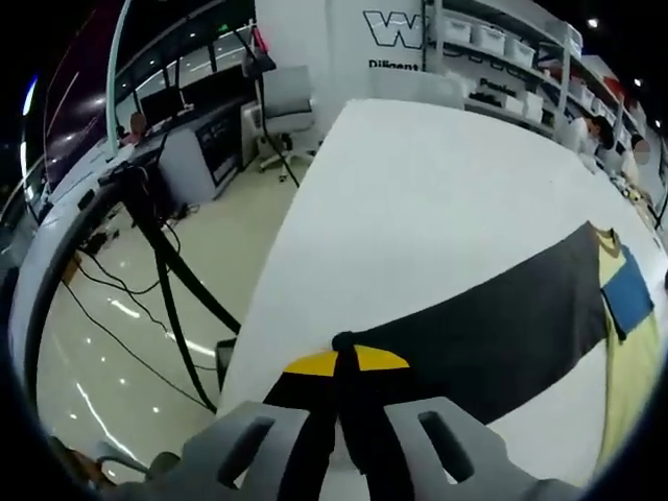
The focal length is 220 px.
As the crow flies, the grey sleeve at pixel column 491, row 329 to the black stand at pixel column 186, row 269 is 0.488 meters.
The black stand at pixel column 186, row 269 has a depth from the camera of 0.371 meters.
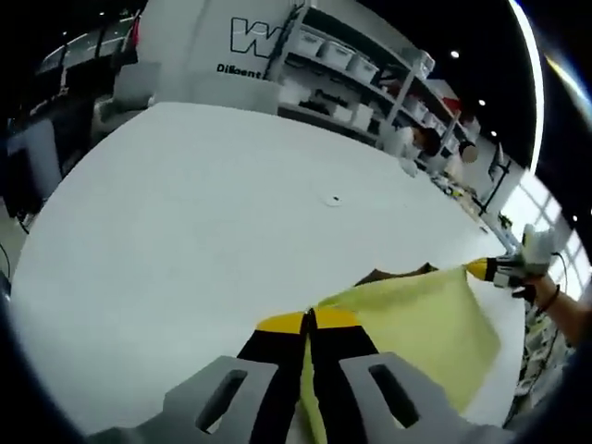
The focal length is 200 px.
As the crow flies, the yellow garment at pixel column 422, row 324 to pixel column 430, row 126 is 3.332 meters.
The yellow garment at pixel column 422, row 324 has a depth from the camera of 0.170 meters.
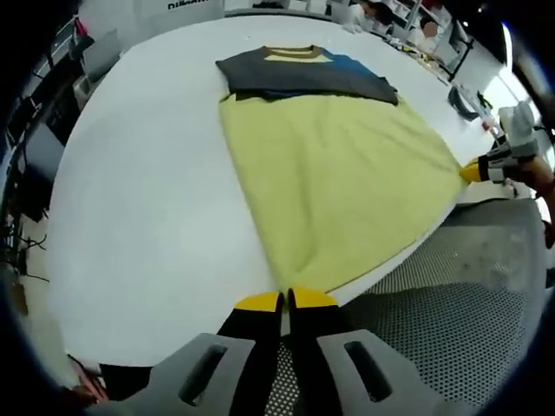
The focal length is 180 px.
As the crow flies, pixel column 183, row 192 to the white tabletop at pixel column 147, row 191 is 0.043 meters.
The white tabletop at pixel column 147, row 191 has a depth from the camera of 0.147 meters.
